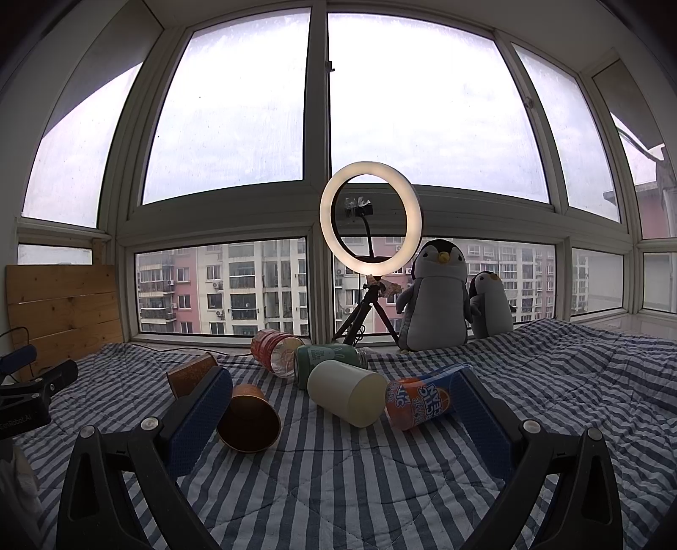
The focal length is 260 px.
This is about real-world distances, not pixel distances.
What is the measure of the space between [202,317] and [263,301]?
0.223 m

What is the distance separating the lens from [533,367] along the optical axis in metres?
0.405

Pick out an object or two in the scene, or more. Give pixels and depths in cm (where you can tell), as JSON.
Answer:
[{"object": "green cup", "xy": [326, 360]}, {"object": "brown cup", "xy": [250, 418], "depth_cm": 28.7}, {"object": "orange-blue printed cup", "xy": [417, 401], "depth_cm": 27.7}, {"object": "tripod", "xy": [370, 220], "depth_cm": 64.7}, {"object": "red cup", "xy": [275, 348], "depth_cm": 46.1}, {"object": "white cup", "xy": [347, 391], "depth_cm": 29.8}]

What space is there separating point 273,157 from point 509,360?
0.815m

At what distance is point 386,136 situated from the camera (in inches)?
28.21

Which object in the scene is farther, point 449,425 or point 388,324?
point 388,324

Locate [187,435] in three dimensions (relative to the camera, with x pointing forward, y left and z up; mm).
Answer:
(65, 50, -46)

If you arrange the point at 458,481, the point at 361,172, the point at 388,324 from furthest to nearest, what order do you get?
the point at 388,324 → the point at 361,172 → the point at 458,481

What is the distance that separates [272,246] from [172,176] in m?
0.448

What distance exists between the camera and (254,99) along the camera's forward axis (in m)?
0.662

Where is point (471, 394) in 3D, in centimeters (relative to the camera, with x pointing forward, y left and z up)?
(8.4, -4.9, -3.7)

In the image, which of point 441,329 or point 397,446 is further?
point 441,329

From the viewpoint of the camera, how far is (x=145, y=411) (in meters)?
0.292

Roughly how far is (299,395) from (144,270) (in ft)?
2.479

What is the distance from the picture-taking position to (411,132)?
71.7 centimetres

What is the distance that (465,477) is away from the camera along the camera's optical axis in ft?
0.609

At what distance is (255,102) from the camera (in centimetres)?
66.4

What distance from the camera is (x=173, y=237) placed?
671 mm
